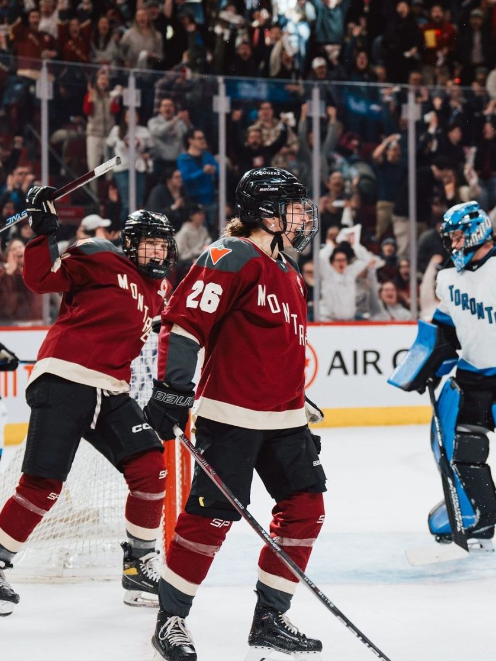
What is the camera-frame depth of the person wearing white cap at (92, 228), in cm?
1388.3
